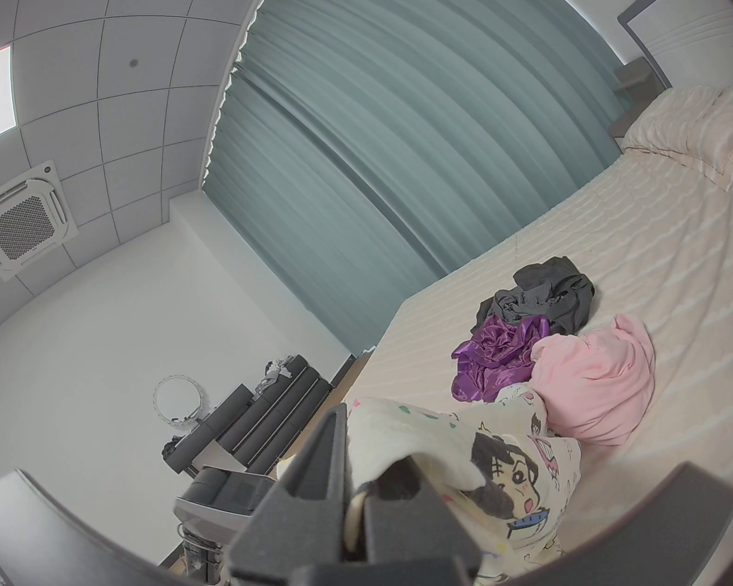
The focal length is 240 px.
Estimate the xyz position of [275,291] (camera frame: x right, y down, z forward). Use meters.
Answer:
(-1.018, -0.008, 2.582)

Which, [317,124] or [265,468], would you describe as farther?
[265,468]

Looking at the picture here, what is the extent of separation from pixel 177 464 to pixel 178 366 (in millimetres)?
961

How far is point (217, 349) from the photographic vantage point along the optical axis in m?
2.269

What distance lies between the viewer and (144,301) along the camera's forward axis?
195.5 cm

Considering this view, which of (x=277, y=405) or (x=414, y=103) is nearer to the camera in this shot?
(x=414, y=103)

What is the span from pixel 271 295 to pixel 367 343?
1194mm

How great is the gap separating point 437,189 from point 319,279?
1435 mm

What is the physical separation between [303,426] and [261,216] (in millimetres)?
2160

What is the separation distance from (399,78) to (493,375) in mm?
1566

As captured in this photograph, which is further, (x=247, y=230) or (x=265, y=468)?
(x=247, y=230)

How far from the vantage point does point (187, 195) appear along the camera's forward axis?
2.341 m

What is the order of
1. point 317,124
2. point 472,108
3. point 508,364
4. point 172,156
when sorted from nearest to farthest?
1. point 508,364
2. point 472,108
3. point 317,124
4. point 172,156

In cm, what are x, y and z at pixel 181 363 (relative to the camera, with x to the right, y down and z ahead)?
(-185.4, 74.0, 198.6)

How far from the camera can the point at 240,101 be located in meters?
1.595

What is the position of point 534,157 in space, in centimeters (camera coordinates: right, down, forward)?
(94.1, -72.4, 106.8)

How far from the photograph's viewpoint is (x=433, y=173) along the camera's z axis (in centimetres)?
137.5

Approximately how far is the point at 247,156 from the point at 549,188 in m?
2.425

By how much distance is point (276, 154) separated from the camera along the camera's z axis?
177.1 cm

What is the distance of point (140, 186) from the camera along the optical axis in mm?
1661

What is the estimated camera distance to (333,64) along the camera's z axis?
1.182 m

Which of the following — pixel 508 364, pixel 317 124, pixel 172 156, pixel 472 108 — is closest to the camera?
pixel 508 364

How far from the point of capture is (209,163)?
219.4 cm
